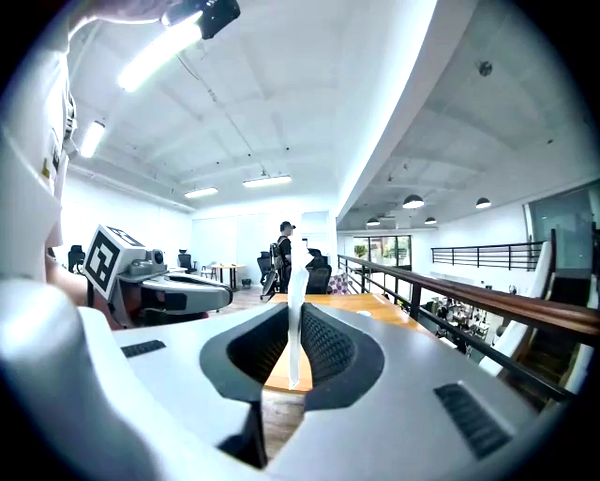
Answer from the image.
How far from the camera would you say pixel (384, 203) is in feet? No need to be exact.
20 feet

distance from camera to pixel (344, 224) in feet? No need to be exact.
21 feet

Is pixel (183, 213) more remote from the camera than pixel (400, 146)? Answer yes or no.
Yes

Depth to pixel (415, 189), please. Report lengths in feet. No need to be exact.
15 feet

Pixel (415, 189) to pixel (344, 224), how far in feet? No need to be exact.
11 feet

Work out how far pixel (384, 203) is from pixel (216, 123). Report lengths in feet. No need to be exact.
23 feet

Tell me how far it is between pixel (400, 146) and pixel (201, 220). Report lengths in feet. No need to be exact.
22 feet

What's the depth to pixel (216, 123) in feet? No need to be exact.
7 feet

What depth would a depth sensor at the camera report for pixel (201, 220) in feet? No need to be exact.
16 feet

